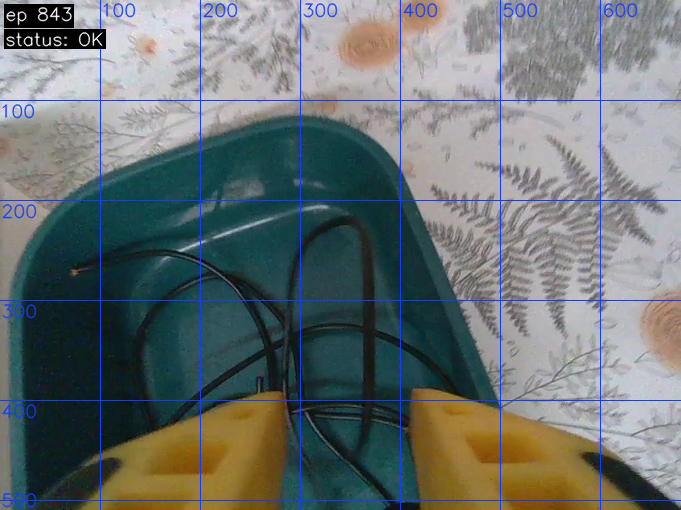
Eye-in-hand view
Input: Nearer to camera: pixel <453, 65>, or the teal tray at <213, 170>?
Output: The teal tray at <213, 170>
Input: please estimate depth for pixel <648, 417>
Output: 0.184 meters
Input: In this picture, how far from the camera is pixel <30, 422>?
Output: 0.149 meters
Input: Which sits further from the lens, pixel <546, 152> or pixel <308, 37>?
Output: Pixel <308, 37>
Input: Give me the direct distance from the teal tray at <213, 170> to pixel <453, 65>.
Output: 0.165 meters
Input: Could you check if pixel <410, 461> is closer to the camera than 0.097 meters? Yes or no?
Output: No
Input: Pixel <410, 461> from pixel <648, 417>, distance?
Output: 0.109 meters
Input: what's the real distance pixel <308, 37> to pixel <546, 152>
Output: 0.169 meters
